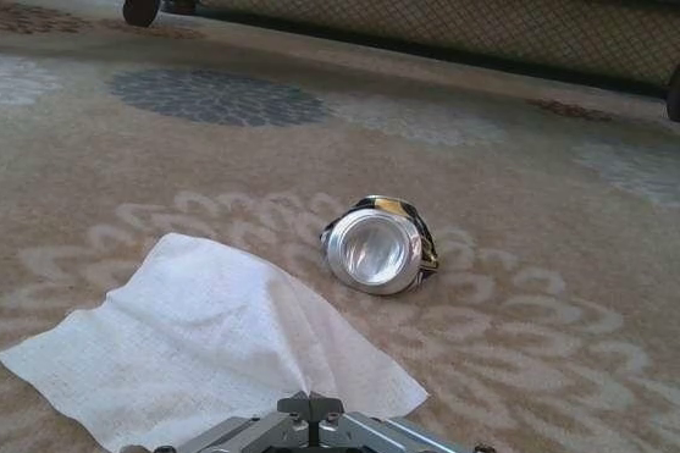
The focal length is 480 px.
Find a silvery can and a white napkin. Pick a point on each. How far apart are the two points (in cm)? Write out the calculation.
Silvery can: pixel (379, 246), depth ≈ 33.9 cm
White napkin: pixel (204, 337), depth ≈ 25.9 cm
Difference across the image ≈ 12.5 cm
Depth difference = 33.9 − 25.9 = 8.0 cm
Total distance = √(difference across the image² + depth difference²) = √(12.5² + 8.0²) = 14.8 cm
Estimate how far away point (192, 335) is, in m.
0.26
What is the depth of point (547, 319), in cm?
34.8
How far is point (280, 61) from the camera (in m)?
1.15
